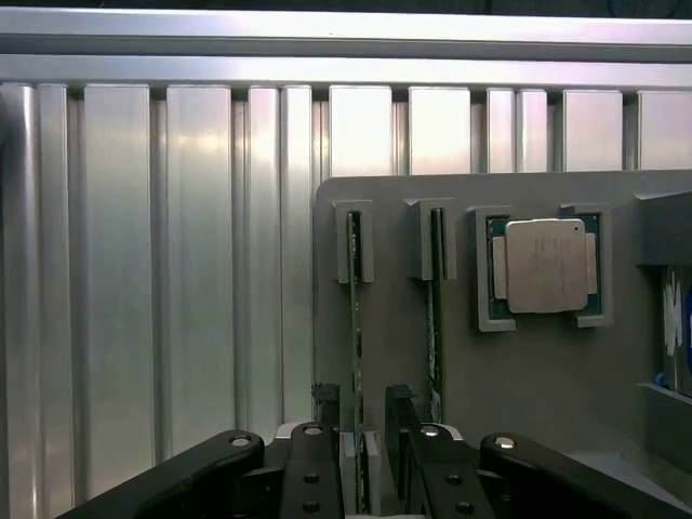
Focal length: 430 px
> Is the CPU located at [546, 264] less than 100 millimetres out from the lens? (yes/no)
No
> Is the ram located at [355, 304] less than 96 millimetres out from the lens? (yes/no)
No
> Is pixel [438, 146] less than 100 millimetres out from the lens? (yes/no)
No
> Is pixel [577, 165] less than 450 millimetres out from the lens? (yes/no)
Yes
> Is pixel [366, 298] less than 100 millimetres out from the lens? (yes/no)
No
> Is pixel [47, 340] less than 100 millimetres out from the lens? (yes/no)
No
